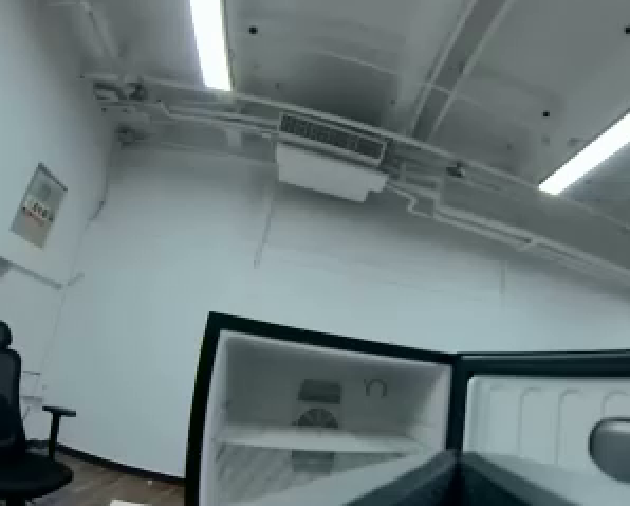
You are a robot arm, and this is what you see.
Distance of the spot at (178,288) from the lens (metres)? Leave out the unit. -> 3.08
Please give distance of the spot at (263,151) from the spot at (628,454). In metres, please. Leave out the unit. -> 3.70
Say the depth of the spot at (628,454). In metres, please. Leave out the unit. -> 0.06
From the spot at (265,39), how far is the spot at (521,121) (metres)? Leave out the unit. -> 2.33
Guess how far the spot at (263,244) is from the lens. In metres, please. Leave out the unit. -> 3.23
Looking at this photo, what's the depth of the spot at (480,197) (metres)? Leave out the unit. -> 3.10
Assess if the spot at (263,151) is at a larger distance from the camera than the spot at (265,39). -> Yes
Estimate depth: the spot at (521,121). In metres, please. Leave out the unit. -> 2.49
